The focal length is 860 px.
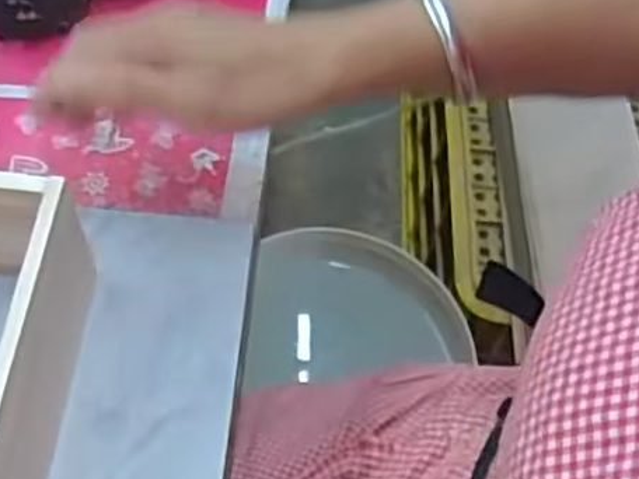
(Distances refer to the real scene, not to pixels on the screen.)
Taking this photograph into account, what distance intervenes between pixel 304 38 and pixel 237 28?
1.18 inches

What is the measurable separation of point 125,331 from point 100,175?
10.1cm

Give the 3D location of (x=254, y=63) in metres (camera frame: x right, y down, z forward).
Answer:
(-0.029, -0.077, 0.368)

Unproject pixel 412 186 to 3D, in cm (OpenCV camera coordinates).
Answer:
(12.9, -7.6, 122.5)

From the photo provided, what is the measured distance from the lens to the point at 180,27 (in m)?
0.379

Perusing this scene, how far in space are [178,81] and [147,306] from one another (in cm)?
12.1

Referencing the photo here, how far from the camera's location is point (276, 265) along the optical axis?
3.887ft

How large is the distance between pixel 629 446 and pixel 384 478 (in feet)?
0.769

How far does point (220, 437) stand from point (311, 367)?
834 millimetres

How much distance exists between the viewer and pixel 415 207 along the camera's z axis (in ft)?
3.956

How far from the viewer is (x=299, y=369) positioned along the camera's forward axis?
1228mm

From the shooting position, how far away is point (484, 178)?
947 mm

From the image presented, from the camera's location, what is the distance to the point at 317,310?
1202mm

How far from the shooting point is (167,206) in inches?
18.38

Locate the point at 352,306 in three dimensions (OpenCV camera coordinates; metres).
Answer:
(0.043, 0.089, 1.205)

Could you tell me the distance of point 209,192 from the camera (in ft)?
1.547

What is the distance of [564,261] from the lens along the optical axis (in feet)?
2.903

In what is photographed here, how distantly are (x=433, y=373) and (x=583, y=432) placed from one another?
0.306 meters
